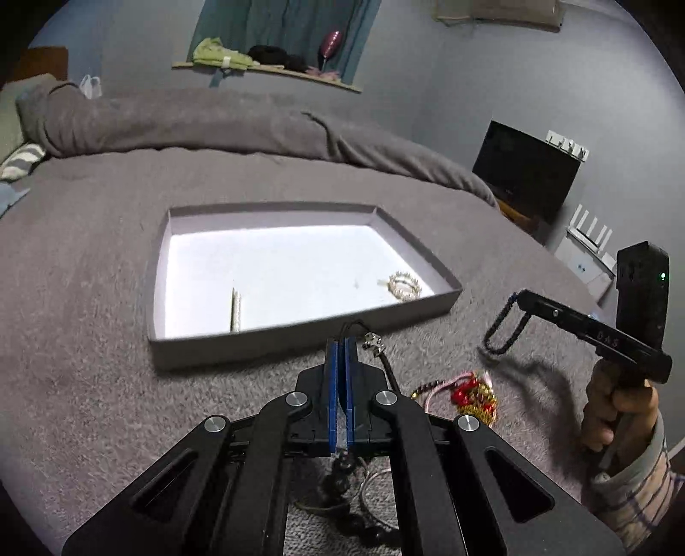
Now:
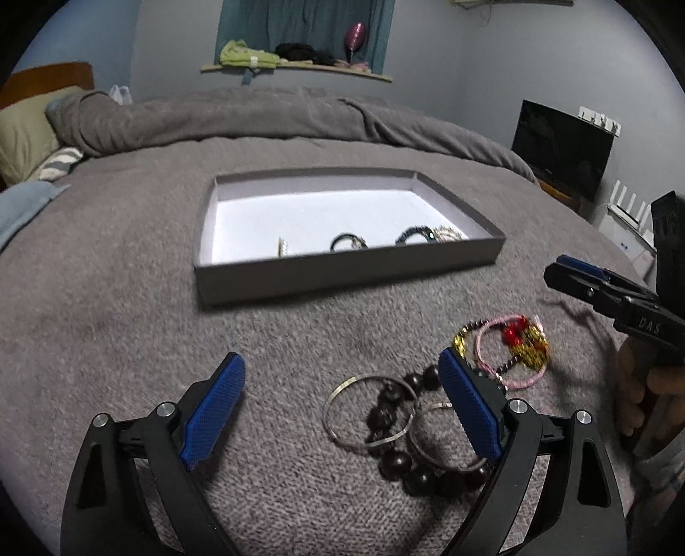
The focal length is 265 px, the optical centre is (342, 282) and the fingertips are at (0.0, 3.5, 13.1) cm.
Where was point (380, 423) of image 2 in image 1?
[336, 491]
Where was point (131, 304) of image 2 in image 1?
[89, 360]
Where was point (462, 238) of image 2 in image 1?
[418, 288]
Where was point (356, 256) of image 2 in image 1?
[309, 325]
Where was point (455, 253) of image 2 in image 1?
[409, 310]
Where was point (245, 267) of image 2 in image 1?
[199, 341]
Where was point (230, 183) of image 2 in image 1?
[185, 216]
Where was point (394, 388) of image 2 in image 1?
[347, 458]
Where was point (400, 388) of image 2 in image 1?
[352, 458]
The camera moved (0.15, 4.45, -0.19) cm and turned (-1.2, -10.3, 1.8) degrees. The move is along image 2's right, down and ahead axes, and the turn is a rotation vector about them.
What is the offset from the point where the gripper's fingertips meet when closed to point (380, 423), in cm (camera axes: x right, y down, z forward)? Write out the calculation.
In image 1: (336, 491)
Lens distortion: too large to triangulate
Estimated depth ~ 11.7 cm
Right of the camera ~ 1.9 cm
Down from the camera ~ 7.0 cm
Offset = (right, down, depth) - fingertips = (1.9, 7.0, 11.7) - (0.0, 3.5, 13.1) = (1.9, 3.5, -1.4) cm
Would the fingertips close on that exact spot? no
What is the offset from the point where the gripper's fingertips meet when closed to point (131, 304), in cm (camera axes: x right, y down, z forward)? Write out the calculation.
In image 1: (89, 360)
Lens distortion: too large to triangulate
Estimated depth ~ 15.8 cm
Right of the camera ~ -16.6 cm
Down from the camera ~ 1.7 cm
Offset = (right, down, depth) - fingertips = (-16.6, 1.7, 15.8) - (0.0, 3.5, 13.1) = (-16.6, -1.8, 2.7) cm
Would the fingertips close on that exact spot? no
